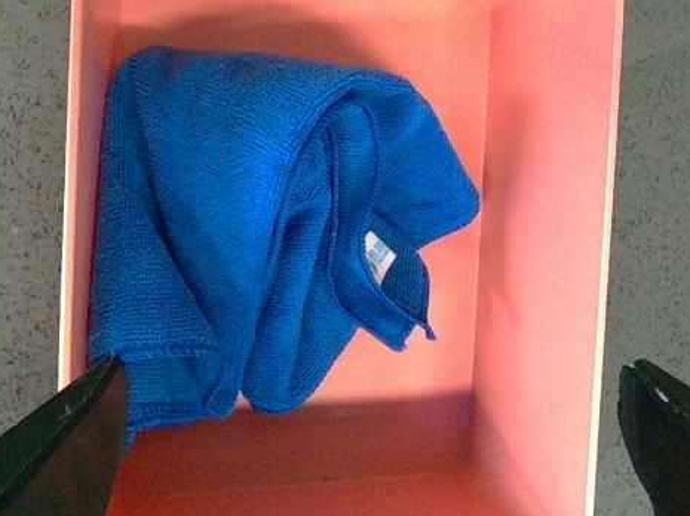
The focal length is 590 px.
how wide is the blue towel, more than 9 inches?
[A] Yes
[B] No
[B] No
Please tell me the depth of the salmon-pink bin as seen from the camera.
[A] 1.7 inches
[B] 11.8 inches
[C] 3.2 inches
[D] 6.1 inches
[B] 11.8 inches
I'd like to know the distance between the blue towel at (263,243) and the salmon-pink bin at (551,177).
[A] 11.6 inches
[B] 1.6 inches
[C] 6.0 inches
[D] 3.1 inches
[C] 6.0 inches
